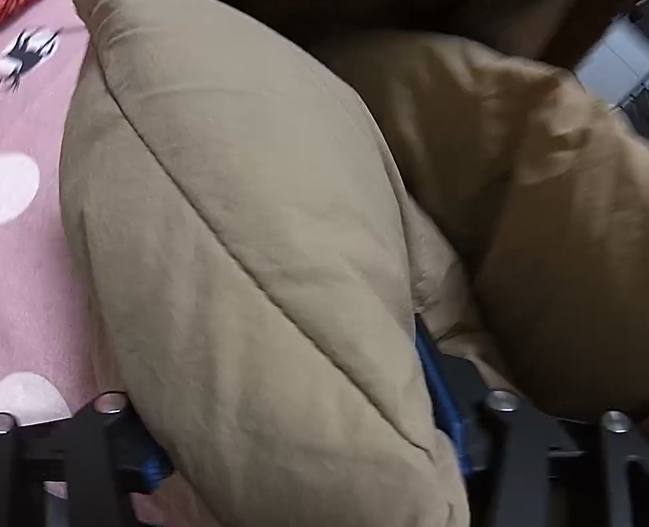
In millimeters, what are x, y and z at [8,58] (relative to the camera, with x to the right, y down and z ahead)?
(-328, -201, 291)

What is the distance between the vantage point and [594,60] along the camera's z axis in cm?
122.3

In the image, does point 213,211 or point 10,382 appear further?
point 10,382

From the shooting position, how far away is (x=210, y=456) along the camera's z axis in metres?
0.065

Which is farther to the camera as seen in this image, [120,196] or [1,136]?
[1,136]

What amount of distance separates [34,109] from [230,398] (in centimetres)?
36.1

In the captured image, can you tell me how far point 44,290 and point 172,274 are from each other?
0.230m

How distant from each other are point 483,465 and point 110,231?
88mm

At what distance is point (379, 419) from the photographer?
0.215 feet

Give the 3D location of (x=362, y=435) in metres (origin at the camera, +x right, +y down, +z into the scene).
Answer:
(0.006, 0.029, 0.064)

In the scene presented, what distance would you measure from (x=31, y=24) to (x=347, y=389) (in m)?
0.502

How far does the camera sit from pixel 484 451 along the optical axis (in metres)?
0.070

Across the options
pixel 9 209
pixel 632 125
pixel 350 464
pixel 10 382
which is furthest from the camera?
pixel 632 125

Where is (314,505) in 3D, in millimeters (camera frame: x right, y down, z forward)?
(-1, 40, 60)

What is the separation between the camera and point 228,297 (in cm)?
7.2

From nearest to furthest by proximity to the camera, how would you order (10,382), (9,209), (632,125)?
(10,382), (9,209), (632,125)

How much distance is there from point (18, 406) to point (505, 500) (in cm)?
27.0

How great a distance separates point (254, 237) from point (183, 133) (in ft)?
0.094

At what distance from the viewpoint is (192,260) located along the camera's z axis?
0.243 feet

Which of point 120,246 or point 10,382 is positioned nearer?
point 120,246

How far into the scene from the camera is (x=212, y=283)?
73 millimetres

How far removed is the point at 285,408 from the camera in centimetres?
6.4

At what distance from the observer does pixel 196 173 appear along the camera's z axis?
78 mm
